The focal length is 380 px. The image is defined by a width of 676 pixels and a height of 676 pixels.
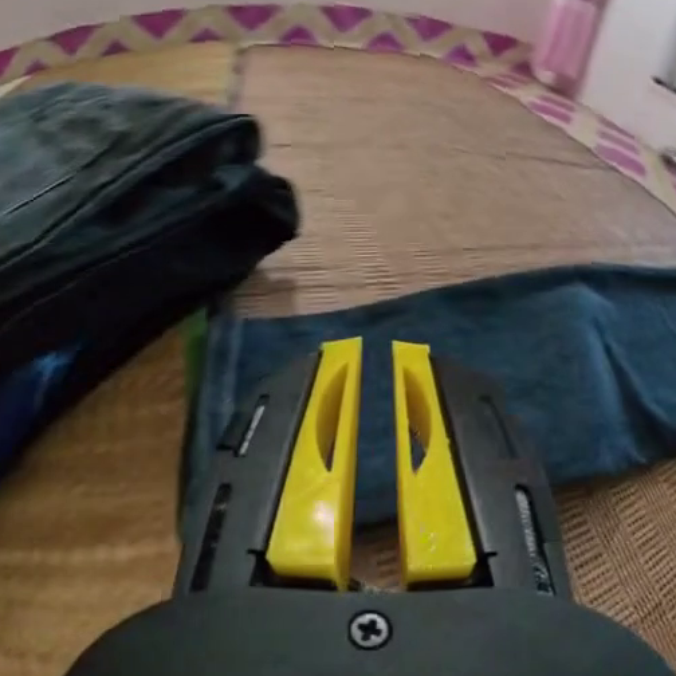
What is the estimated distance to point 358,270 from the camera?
41.3cm

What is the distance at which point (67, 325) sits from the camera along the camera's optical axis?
0.232 m

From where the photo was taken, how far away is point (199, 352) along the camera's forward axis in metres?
0.304

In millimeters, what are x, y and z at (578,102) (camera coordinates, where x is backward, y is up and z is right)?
(-1463, 1220, 1190)

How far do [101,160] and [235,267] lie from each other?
14.3 cm

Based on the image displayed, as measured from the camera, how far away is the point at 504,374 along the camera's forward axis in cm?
31.2

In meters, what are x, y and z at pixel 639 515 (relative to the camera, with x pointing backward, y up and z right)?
(-0.244, -0.159, 0.262)

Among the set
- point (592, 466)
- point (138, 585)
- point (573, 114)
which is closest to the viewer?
point (138, 585)

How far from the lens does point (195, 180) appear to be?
0.902 ft

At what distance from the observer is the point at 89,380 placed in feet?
0.873

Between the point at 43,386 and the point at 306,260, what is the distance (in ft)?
0.928

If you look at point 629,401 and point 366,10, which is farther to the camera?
point 366,10

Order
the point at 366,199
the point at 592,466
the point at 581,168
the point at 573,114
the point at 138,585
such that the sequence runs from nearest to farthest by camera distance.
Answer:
the point at 138,585 → the point at 592,466 → the point at 366,199 → the point at 581,168 → the point at 573,114

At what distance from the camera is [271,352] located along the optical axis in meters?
0.292

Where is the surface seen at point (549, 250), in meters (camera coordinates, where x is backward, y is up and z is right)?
(-0.484, 0.129, 0.301)

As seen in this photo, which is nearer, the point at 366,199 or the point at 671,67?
the point at 366,199

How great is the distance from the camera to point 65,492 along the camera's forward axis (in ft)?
0.707

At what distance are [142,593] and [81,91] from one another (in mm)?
453

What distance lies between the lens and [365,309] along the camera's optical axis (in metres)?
0.325

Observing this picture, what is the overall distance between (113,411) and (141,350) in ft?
0.190

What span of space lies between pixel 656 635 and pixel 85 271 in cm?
51.8

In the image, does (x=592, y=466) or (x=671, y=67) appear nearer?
(x=592, y=466)

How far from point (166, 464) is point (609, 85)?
2.175 m
